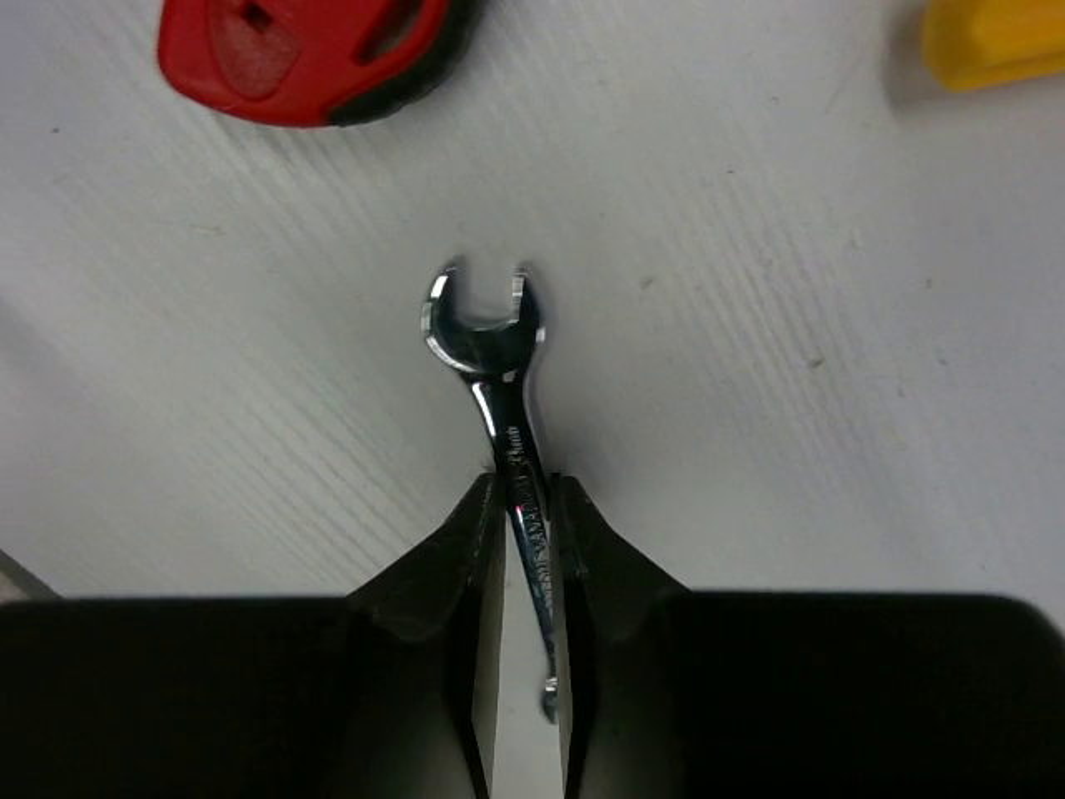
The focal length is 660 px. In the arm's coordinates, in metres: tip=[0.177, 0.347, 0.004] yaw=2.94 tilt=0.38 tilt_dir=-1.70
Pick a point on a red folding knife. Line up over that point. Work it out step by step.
Red folding knife: pixel (302, 50)
Spot straight below the gripper: (527, 488)
Error right in the image ≈ -0.029 m
Error up in the image ≈ 0.089 m
Image right, in the arm's axes = (cos(yaw), sin(yaw)) = (cos(2.94), sin(2.94)) = (-0.980, 0.200)
Image up, in the arm's axes = (-sin(yaw), cos(yaw)) = (-0.200, -0.980)
Move = error right × image right + error up × image up = -0.029 × (-0.980, 0.200) + 0.089 × (-0.200, -0.980) = (0.011, -0.093) m
Goal = tip + move = (0.177, 0.347) + (0.011, -0.093) = (0.188, 0.254) m
Distance to move = √(0.011² + (-0.093)²) = 0.094 m
Already lined up (within 0.02 m)? 0.094 ≥ 0.02, so no
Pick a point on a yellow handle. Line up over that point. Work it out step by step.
Yellow handle: pixel (999, 34)
Spot straight below the gripper: (527, 488)
Error right in the image ≈ 0.067 m
Error up in the image ≈ 0.089 m
Image right, in the arm's axes = (cos(yaw), sin(yaw)) = (cos(2.94), sin(2.94)) = (-0.980, 0.200)
Image up, in the arm's axes = (-sin(yaw), cos(yaw)) = (-0.200, -0.980)
Move = error right × image right + error up × image up = 0.067 × (-0.980, 0.200) + 0.089 × (-0.200, -0.980) = (-0.083, -0.074) m
Goal = tip + move = (0.177, 0.347) + (-0.083, -0.074) = (0.094, 0.273) m
Distance to move = √((-0.083)² + (-0.074)²) = 0.111 m
Already lined up (within 0.02 m)? 0.111 ≥ 0.02, so no
